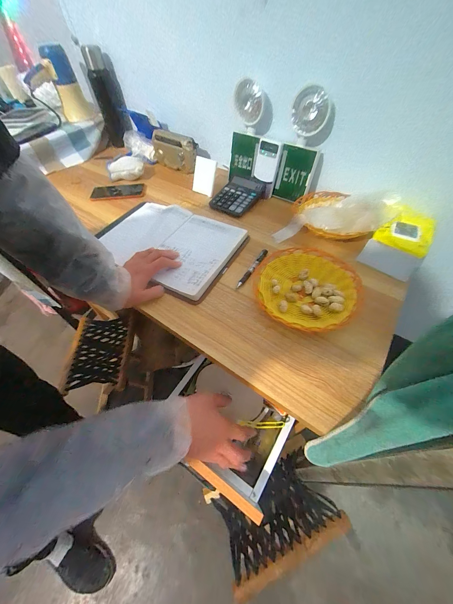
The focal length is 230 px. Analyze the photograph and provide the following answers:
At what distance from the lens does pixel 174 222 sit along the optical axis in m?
0.633

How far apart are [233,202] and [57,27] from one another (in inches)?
37.87

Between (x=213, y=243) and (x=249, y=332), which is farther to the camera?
(x=213, y=243)

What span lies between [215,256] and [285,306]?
0.684 feet

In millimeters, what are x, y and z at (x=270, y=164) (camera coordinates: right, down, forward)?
(125, -394, 664)

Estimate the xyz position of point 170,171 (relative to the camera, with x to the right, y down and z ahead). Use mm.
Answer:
(-203, -471, 836)

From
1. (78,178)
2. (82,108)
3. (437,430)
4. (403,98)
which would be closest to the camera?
(437,430)

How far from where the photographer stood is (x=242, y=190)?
2.321ft

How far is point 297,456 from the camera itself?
0.670 m

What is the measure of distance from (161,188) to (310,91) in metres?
0.490

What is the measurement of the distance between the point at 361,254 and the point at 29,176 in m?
0.614

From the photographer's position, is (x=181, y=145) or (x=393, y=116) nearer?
(x=393, y=116)

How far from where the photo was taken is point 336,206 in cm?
61.5

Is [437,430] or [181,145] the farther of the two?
[181,145]

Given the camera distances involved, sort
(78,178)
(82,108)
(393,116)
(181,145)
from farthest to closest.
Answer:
(82,108)
(78,178)
(181,145)
(393,116)

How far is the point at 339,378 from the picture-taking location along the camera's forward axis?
387mm

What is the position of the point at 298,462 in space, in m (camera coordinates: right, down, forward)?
(0.207, 0.457, 0.661)

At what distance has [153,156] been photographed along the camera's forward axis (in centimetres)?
86.7

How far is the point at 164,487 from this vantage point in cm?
90.8

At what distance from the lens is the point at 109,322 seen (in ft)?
3.203

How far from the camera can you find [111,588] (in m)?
0.740

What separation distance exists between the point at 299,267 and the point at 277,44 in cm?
46.8

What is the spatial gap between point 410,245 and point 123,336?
3.149 ft
